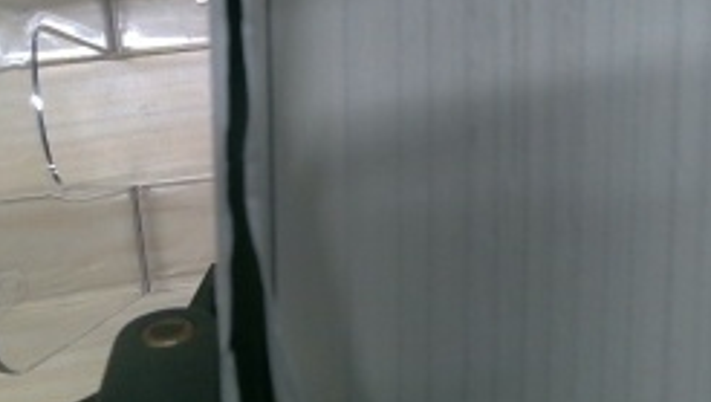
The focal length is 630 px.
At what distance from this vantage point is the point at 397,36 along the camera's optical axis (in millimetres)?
56

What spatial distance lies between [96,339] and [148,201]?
6.4 cm

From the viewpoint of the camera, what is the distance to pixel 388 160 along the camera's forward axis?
5.7cm

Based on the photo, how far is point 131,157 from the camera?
26.6 centimetres

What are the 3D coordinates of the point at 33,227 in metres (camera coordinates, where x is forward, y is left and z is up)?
(0.266, 0.136, -0.011)

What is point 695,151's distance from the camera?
0.057m

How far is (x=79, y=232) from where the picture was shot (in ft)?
0.878

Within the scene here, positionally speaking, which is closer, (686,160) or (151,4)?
(686,160)

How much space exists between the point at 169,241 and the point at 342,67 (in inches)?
9.05

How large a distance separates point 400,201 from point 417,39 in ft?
0.048

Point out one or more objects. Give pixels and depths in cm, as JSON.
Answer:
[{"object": "thick white book", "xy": [510, 198], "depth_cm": 5.7}]

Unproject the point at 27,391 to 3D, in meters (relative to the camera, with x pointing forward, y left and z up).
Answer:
(0.272, 0.141, -0.082)

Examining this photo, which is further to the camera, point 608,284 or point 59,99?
point 59,99

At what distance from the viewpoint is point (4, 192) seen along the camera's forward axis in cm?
26.5

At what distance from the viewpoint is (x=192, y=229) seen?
0.886 feet

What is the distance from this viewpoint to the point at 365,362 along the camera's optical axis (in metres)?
0.060

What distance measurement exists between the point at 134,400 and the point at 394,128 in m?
0.040
